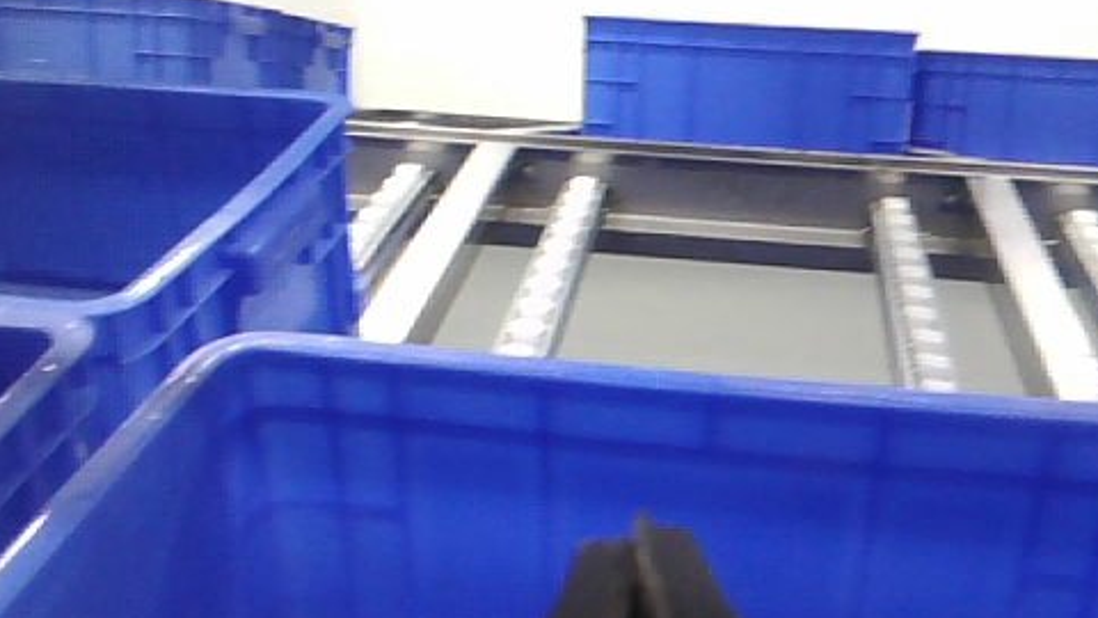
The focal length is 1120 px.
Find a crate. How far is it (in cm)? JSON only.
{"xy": [689, 83], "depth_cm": 137.1}
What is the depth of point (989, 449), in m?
0.441
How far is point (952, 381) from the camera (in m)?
0.736
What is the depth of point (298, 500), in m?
0.497
